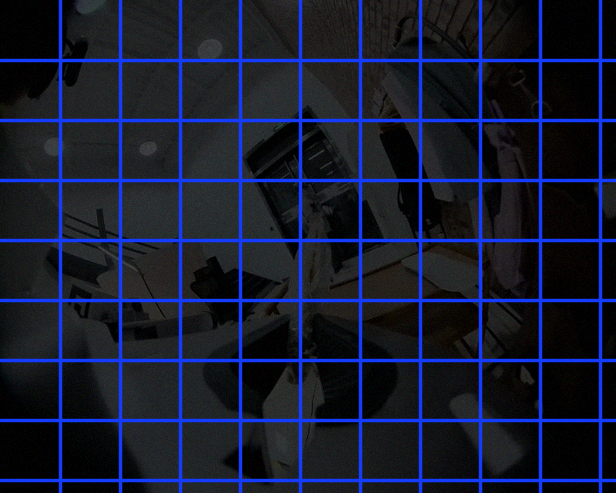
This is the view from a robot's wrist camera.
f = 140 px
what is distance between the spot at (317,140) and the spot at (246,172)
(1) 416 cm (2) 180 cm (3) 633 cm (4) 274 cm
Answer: (2)
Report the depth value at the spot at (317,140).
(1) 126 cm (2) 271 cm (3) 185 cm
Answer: (2)
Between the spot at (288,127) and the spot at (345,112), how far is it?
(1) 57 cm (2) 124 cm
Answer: (2)
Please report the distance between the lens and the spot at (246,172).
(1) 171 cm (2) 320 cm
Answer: (2)
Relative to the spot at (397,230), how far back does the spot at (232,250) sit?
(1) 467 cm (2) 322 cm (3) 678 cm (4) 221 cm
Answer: (4)
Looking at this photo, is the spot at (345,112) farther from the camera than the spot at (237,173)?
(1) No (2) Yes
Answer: (1)
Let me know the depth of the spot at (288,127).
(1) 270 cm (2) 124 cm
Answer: (1)
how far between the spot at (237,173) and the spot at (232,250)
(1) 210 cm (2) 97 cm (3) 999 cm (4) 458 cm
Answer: (1)
